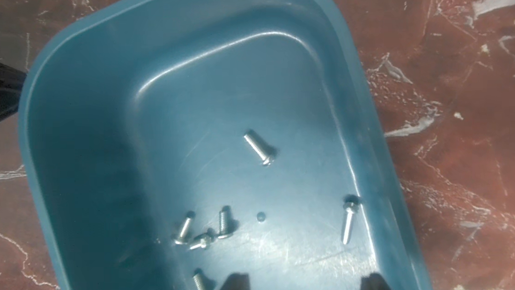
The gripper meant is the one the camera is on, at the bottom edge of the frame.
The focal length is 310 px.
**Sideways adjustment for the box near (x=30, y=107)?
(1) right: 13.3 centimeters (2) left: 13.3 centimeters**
(2) left: 13.3 centimeters

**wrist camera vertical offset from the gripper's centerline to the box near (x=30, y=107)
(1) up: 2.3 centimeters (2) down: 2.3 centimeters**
(1) up: 2.3 centimeters

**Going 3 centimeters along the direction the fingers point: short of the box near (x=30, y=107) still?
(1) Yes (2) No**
(1) Yes

